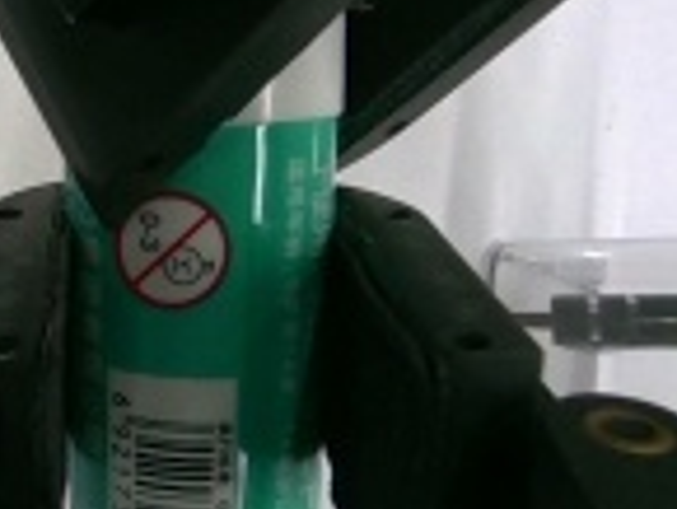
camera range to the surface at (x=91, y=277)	7.5 cm
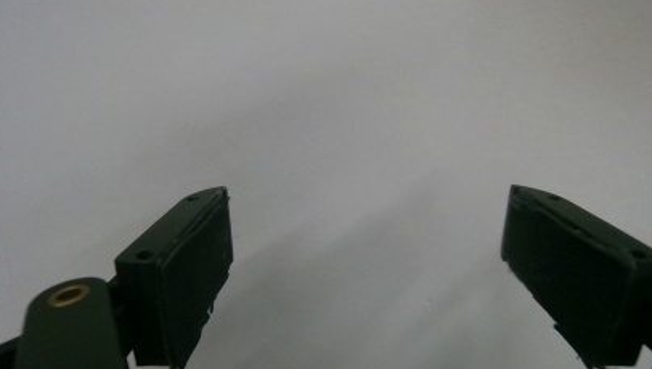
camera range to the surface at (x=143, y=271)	6.2 cm
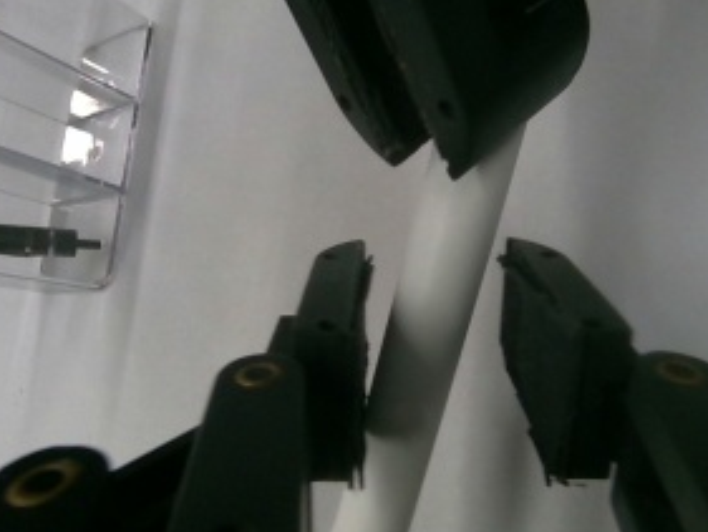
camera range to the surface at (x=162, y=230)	22.0 cm
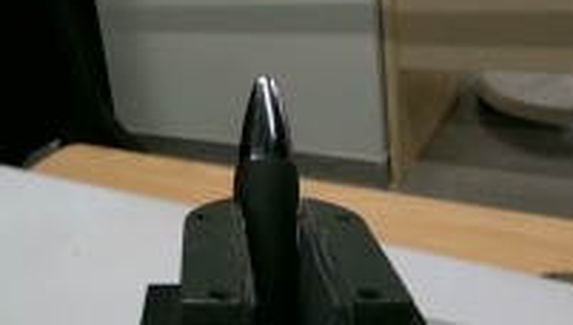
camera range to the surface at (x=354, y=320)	7.4 cm
